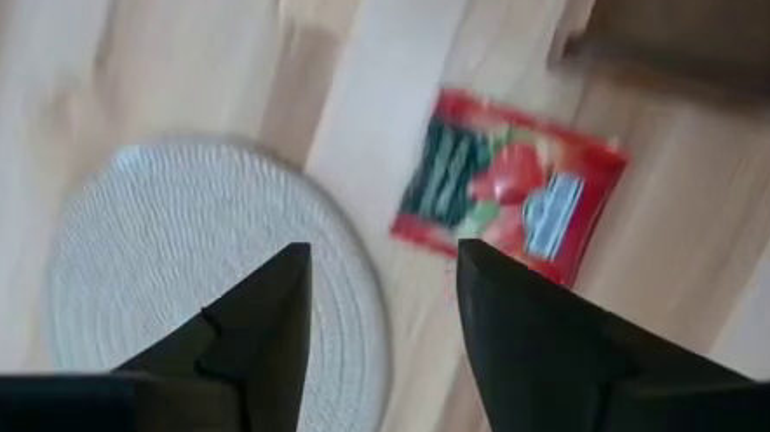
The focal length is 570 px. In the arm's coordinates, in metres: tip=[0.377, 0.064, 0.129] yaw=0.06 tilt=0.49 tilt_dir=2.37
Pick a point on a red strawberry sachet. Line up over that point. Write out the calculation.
Red strawberry sachet: at (516, 180)
Spot straight below the gripper: (469, 220)
Offset right in the image ~ 0.018 m
Offset up in the image ~ 0.016 m
Image right, in the arm's axes = (cos(yaw), sin(yaw)) = (cos(0.06), sin(0.06)) = (0.998, 0.060)
Image up, in the arm's axes = (-sin(yaw), cos(yaw)) = (-0.060, 0.998)
Move = offset right * image right + offset up * image up = 0.018 * (0.998, 0.060) + 0.016 * (-0.060, 0.998) = (0.017, 0.017) m
Target = tip + move = (0.377, 0.064) + (0.017, 0.017) = (0.394, 0.081) m
Length of the move = sqrt(0.017**2 + 0.017**2) = 0.024 m
Already lined up (within 0.02 m)? 0.024 >= 0.02, so no
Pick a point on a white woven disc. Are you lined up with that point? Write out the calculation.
White woven disc: at (190, 208)
Spot straight below the gripper: (469, 220)
Offset right in the image ~ -0.132 m
Offset up in the image ~ 0.003 m
Image right, in the arm's axes = (cos(yaw), sin(yaw)) = (cos(0.06), sin(0.06)) = (0.998, 0.060)
Image up, in the arm's axes = (-sin(yaw), cos(yaw)) = (-0.060, 0.998)
Move = offset right * image right + offset up * image up = -0.132 * (0.998, 0.060) + 0.003 * (-0.060, 0.998) = (-0.132, -0.005) m
Target = tip + move = (0.377, 0.064) + (-0.132, -0.005) = (0.245, 0.059) m
Length of the move = sqrt((-0.132)**2 + (-0.005)**2) = 0.132 m
Lined up (within 0.02 m)? 0.132 >= 0.02, so no
